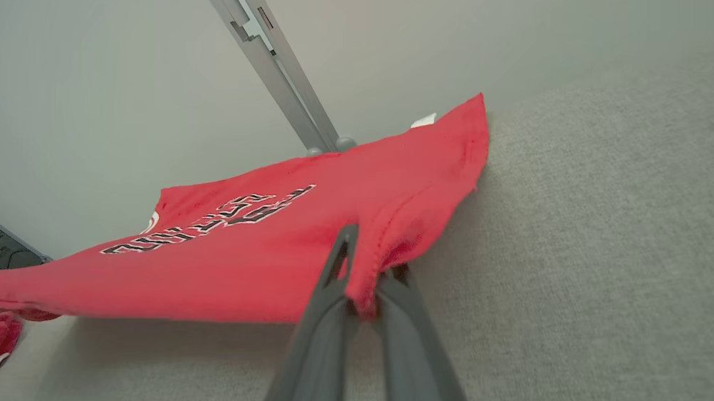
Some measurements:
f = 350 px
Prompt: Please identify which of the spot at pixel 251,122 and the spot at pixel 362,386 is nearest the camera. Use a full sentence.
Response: For the spot at pixel 251,122 versus the spot at pixel 362,386, closer to the camera is the spot at pixel 362,386.

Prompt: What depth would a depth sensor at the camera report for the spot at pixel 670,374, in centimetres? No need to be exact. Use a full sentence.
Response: In this image, the depth of the spot at pixel 670,374 is roughly 13 centimetres.

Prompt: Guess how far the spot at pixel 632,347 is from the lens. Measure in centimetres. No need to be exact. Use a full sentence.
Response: The spot at pixel 632,347 is at a depth of 14 centimetres.

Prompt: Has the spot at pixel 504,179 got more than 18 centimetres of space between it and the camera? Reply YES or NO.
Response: YES

